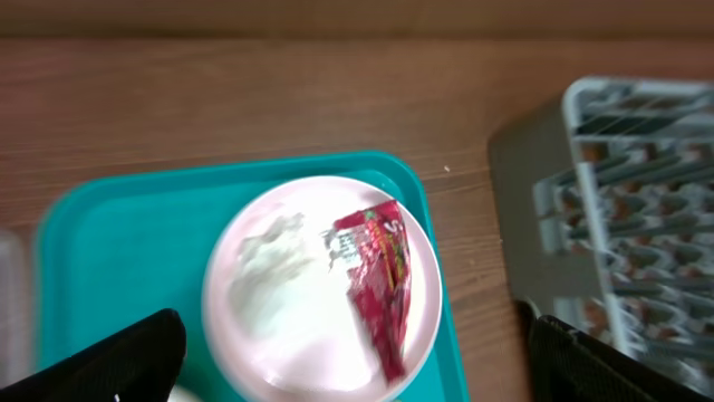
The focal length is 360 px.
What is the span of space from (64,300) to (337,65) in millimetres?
307

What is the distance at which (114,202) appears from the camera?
294 millimetres

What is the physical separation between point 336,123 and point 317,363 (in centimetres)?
21.4

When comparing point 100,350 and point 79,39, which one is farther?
point 79,39

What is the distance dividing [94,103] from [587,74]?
0.52m

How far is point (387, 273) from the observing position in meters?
0.30

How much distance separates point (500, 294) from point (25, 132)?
1.427 ft

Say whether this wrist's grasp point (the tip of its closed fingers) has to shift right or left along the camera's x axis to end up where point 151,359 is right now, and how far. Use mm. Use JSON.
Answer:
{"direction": "left", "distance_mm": 46}

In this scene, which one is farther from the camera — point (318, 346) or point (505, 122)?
point (505, 122)

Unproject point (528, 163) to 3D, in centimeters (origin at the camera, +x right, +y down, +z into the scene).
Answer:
(14.8, -3.3, 31.4)

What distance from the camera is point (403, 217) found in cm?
31.7

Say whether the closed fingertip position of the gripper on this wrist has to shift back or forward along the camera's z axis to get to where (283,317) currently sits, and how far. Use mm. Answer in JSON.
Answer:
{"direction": "forward", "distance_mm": 197}

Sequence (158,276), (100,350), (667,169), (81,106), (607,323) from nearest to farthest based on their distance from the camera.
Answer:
1. (100,350)
2. (607,323)
3. (158,276)
4. (81,106)
5. (667,169)

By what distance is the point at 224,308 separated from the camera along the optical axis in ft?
0.90

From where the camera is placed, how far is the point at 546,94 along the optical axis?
406 mm

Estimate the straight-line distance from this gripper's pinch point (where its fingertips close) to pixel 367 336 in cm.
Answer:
21.9

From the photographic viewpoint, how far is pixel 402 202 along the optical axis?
1.113ft

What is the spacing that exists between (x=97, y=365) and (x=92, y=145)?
1.006 feet

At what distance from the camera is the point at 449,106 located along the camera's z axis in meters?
0.38

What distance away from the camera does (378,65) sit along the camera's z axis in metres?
0.38

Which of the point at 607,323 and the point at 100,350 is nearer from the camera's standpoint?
the point at 100,350

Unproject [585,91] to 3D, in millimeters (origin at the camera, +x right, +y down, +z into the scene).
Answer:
(180, -88, 285)

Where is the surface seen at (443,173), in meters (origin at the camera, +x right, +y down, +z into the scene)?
(0.084, -0.028, 0.358)

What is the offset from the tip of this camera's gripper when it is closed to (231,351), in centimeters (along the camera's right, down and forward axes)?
(-9.3, 7.7, 17.1)

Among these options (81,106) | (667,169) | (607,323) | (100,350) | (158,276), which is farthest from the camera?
(667,169)

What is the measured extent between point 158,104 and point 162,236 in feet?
0.40

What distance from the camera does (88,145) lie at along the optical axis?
30.3 centimetres
